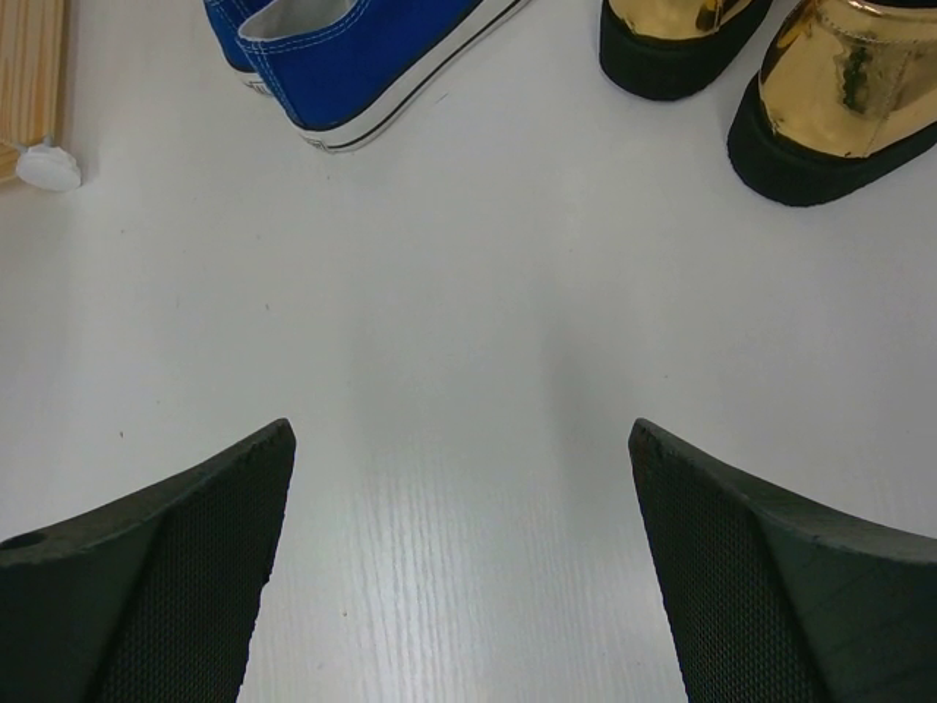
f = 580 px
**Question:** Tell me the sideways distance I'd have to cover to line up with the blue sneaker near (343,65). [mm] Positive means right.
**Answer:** -63

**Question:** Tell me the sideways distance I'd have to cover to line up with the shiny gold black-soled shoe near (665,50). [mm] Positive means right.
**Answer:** 101

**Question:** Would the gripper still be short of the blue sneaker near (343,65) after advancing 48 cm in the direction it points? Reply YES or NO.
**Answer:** NO.

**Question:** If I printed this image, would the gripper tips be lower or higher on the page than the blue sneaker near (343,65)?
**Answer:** Lower.

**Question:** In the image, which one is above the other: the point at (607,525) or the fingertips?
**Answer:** The fingertips.

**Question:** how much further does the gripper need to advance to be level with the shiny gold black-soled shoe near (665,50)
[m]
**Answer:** 0.212

